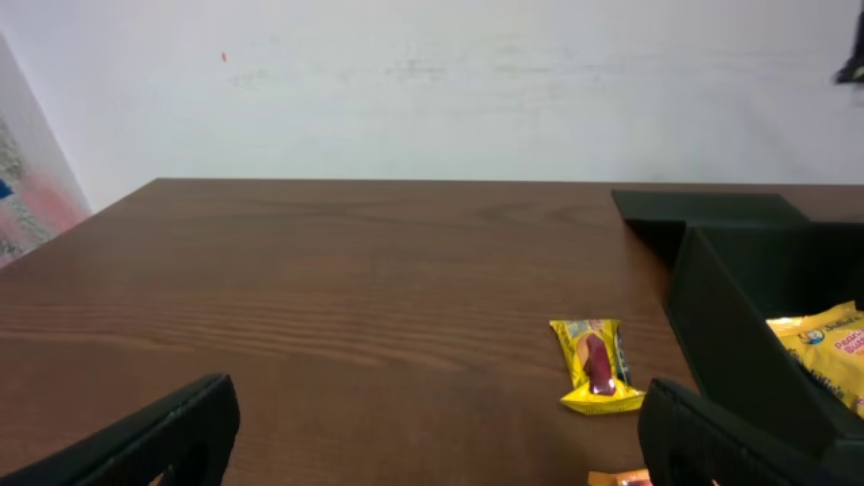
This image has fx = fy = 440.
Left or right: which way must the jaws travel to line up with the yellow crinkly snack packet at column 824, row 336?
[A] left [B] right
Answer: [B]
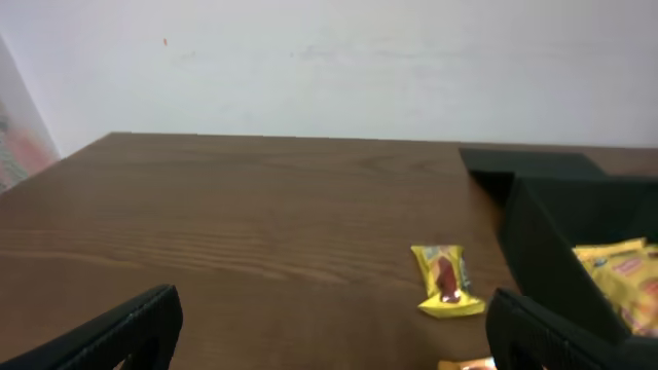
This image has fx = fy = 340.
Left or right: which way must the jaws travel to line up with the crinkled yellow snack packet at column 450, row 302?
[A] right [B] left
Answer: [A]
